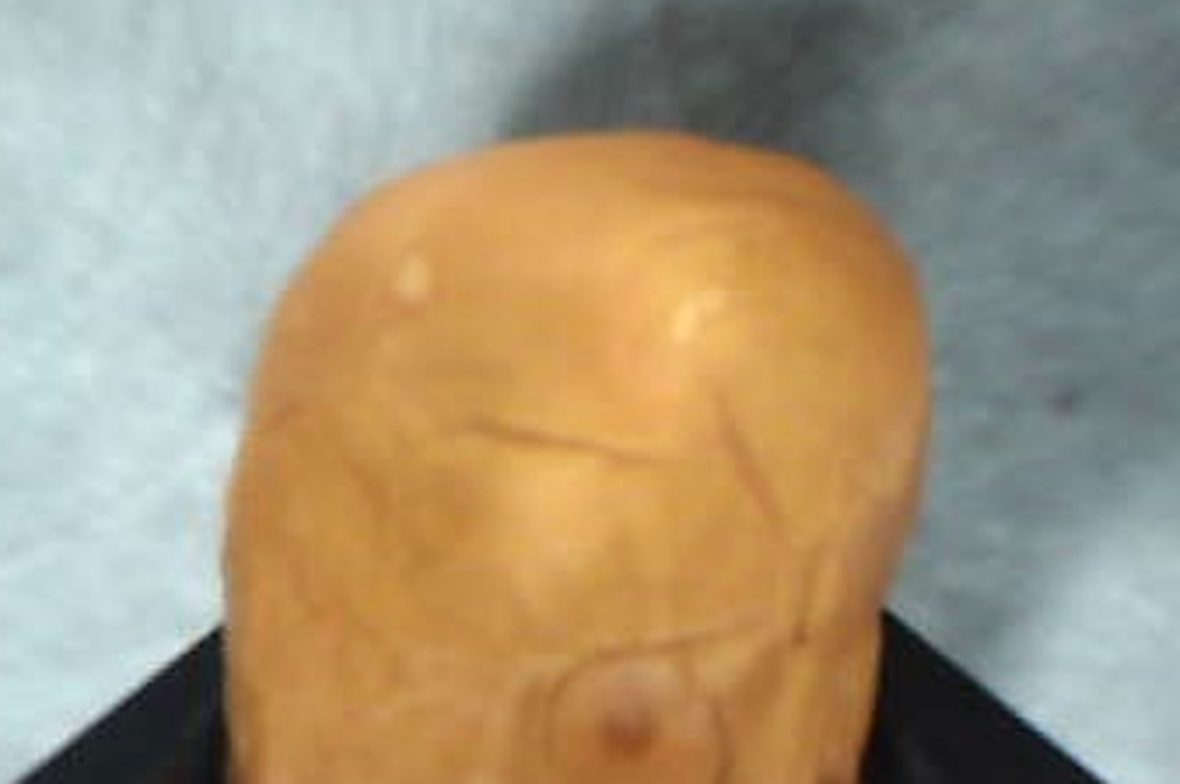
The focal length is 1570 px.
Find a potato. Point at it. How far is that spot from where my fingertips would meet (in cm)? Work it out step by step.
Where the fingertips would meet: at (552, 664), depth: about 12.3 cm
Potato: at (586, 505), depth: about 9.3 cm
Forward = object depth - fingertip depth = 9.3 - 12.3 = -3.0 cm
Right of the fingertips: about 0.2 cm
Down from the fingertips: about -1.7 cm
Distance = sqrt(forward^2 + right^2 + down^2) = sqrt((-3.0)^2 + 0.2^2 + (-1.7)^2) = 3.5 cm
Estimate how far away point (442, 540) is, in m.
0.095
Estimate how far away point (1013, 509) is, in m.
0.148
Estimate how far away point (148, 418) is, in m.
0.160
